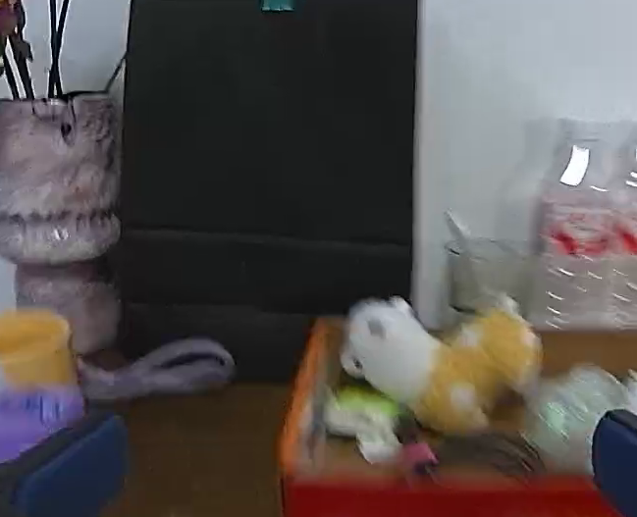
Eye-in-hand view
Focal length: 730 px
Question: When you look at this photo, can you tell me which of the two, the spot at pixel (15, 0) or the spot at pixel (235, 336), is positioned farther away from the camera that took it?
Answer: spot at pixel (235, 336)

Question: I need to know if the spot at pixel (335, 107) is closer than 27 centimeters to the camera.
Answer: no

Question: Is the camera more than 25 centimeters away from the spot at pixel (0, 52)?
Answer: yes

Question: What depth does the camera see the spot at pixel (611, 82) at, in cm? Just the number.
Answer: 64.0

Question: At what distance from the camera does the spot at pixel (107, 308) appear, in cm? Just the number.
Answer: 67.5

